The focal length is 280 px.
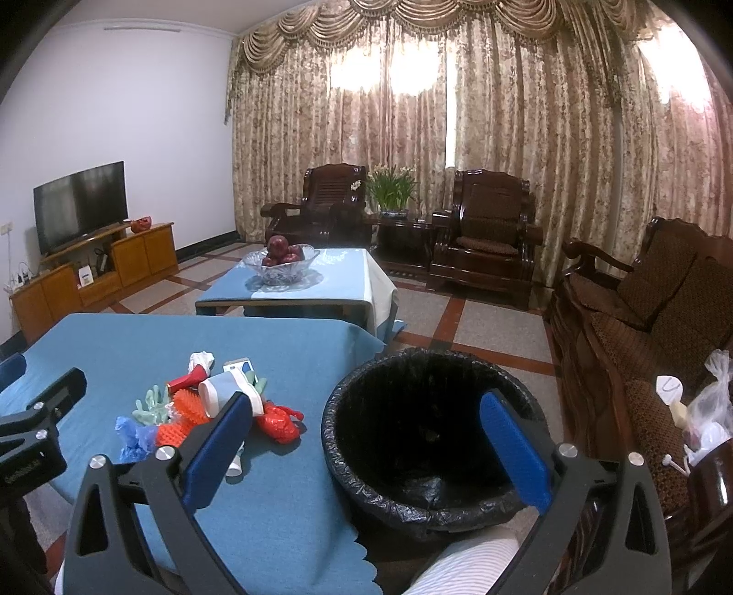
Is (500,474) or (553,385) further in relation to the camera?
(553,385)

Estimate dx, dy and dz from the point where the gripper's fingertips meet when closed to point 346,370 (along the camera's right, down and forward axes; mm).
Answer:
(-40, 78, 414)

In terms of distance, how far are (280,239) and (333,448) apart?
2.415ft

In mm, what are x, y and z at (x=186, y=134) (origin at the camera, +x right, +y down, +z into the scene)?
(-2365, -2338, 2575)

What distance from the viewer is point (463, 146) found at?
226.2 centimetres

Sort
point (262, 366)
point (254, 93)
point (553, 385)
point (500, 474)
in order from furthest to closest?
point (254, 93), point (553, 385), point (262, 366), point (500, 474)

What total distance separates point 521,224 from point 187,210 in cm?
387.1

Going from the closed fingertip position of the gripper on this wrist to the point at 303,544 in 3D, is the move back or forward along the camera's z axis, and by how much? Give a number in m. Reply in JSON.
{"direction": "forward", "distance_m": 0.101}

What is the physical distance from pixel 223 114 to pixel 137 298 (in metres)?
2.932

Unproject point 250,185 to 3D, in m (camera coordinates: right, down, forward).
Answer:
(-1.649, -1.802, 3.478)

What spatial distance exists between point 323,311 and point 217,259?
2.901 m

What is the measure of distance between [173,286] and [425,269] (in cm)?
239.5

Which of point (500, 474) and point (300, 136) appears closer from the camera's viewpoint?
point (500, 474)

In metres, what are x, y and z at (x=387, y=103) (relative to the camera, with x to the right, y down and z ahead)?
(0.218, -2.169, 2.329)

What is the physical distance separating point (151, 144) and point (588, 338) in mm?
4263

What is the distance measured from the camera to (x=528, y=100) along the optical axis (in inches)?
70.43

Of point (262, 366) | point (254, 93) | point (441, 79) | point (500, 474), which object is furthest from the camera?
point (254, 93)

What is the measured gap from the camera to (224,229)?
3.709 m

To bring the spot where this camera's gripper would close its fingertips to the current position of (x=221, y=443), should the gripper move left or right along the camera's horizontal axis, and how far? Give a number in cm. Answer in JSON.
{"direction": "left", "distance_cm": 5.5}

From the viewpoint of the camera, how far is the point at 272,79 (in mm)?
2638

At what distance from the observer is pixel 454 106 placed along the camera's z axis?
2.113m

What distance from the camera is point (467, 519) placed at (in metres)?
0.225

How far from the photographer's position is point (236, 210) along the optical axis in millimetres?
3759

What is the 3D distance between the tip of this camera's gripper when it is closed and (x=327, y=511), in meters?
0.261

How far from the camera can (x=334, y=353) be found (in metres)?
0.575

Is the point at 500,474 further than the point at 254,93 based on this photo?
No

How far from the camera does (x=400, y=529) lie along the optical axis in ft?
0.797
